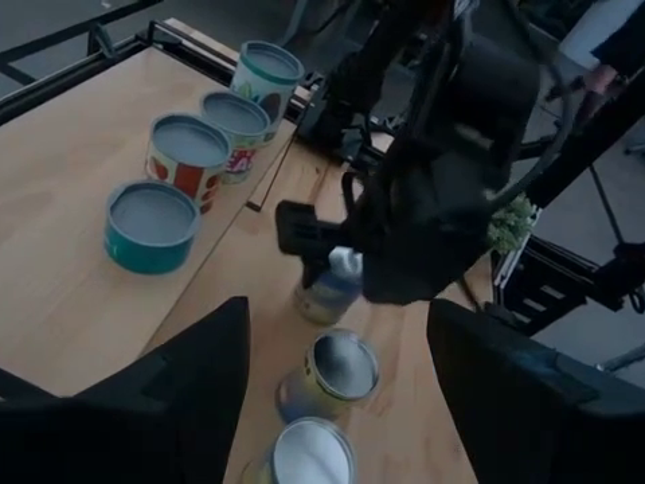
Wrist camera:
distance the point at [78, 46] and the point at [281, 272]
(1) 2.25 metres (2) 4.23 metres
1
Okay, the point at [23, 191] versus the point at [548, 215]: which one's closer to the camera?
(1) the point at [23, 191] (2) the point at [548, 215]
1
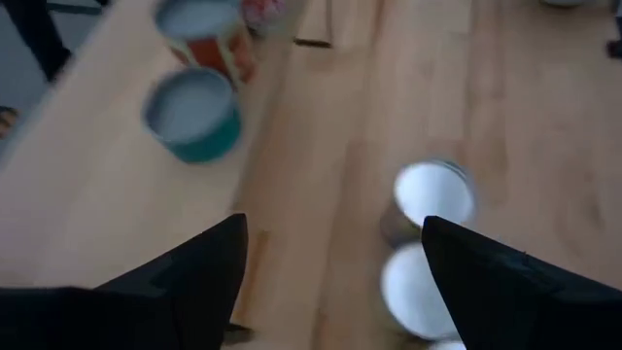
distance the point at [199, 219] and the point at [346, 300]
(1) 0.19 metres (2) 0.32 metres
1
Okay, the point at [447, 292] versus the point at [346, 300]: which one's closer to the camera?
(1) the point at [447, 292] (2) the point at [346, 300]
1
